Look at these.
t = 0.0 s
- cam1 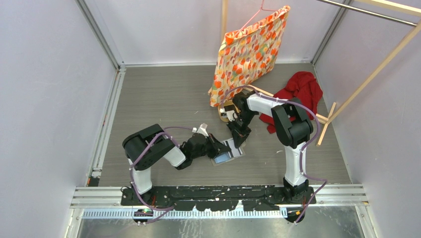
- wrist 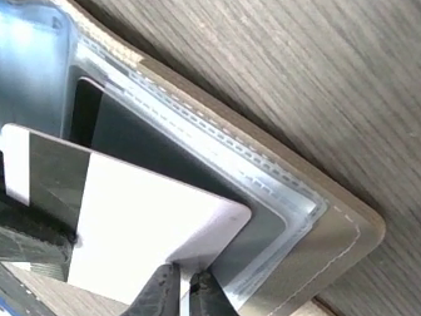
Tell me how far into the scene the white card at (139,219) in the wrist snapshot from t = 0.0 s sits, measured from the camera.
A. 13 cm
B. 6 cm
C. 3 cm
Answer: A.
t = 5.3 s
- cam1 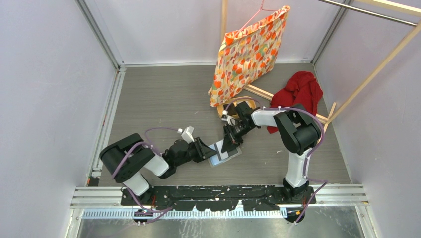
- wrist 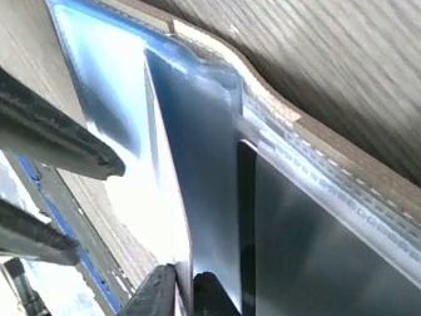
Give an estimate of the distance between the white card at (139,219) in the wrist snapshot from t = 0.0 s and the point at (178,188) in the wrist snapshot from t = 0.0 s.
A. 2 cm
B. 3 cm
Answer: A.
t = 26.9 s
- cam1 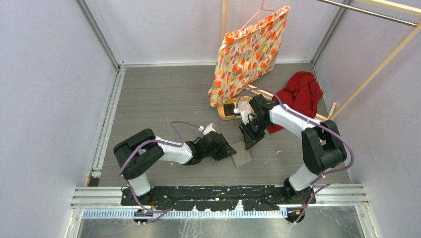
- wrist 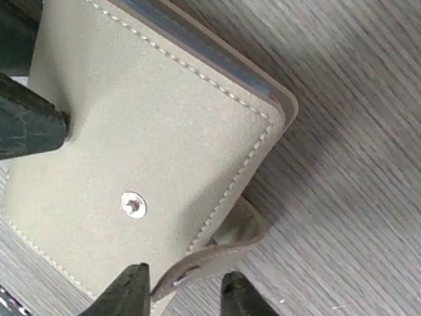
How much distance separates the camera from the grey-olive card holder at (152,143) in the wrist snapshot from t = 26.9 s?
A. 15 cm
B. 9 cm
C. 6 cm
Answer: A.
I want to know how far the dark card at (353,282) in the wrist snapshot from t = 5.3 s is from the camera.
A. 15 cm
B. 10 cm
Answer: B.
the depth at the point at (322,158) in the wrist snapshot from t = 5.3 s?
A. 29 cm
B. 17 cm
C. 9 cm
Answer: C.
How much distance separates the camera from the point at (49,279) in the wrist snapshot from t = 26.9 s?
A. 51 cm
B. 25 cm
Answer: B.
